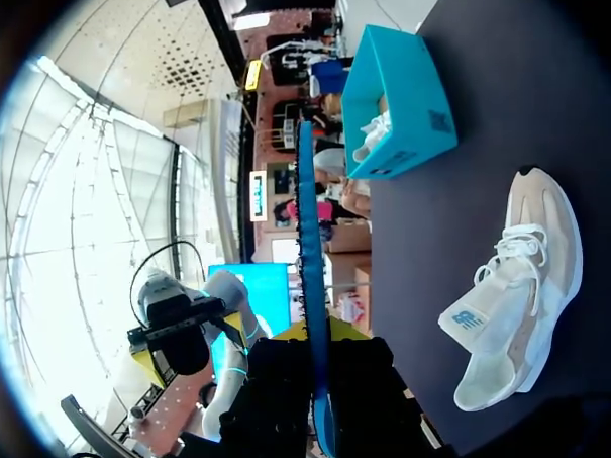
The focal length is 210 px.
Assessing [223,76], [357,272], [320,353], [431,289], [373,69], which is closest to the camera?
[320,353]

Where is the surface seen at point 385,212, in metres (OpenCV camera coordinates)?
(0.280, -0.059, 0.712)

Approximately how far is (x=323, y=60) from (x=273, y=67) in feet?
6.808

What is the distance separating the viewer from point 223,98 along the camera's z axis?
554.3 centimetres

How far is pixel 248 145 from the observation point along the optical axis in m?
6.646

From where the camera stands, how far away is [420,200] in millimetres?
461

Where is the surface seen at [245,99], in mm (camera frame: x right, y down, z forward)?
(-2084, -4390, 6081)

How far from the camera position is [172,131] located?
5.249 metres

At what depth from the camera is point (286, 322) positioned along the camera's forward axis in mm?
1404

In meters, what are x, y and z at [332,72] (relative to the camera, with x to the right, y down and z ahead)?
(0.377, -2.495, 2.694)

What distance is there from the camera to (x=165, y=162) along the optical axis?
16.950ft

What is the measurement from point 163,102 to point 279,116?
12.597 feet

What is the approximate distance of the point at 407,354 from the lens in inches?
19.73

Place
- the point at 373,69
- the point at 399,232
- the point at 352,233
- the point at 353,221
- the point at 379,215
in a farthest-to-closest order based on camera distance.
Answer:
the point at 353,221
the point at 352,233
the point at 379,215
the point at 399,232
the point at 373,69

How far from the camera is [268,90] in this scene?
590.9cm

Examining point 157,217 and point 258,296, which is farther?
point 157,217

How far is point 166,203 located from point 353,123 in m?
6.232

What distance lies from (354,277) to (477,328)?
261.4 centimetres

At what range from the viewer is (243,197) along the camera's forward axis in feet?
22.161

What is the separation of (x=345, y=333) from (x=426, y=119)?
360 millimetres

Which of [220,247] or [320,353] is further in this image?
[220,247]

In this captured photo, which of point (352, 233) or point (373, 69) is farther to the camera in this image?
point (352, 233)

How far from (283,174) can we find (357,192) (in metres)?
5.051
